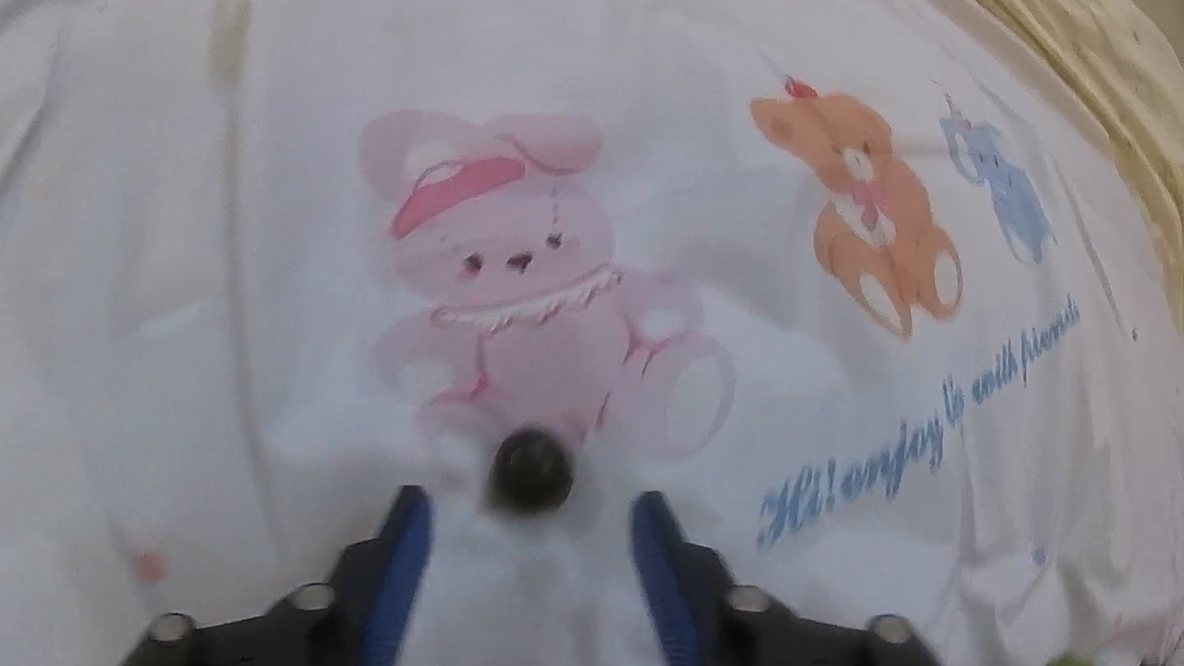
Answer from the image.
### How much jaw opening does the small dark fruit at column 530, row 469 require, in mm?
24 mm

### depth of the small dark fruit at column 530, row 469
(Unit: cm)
14.4 cm

